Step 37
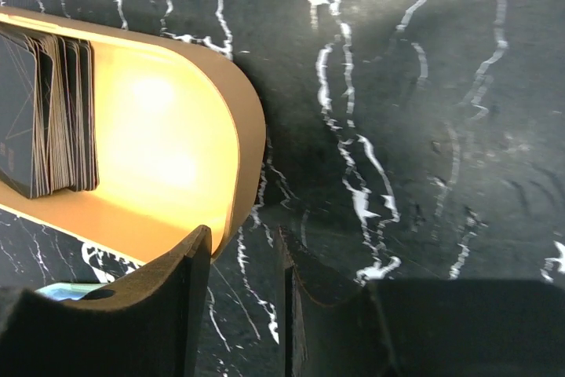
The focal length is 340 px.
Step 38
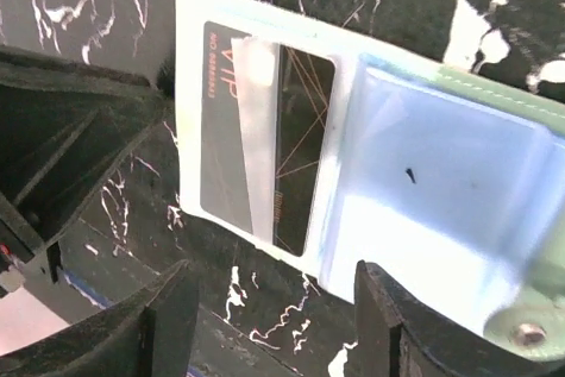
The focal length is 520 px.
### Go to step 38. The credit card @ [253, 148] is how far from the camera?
200 millimetres

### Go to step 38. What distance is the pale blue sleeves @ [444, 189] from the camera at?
162 millimetres

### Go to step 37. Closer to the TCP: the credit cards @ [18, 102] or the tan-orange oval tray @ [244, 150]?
the tan-orange oval tray

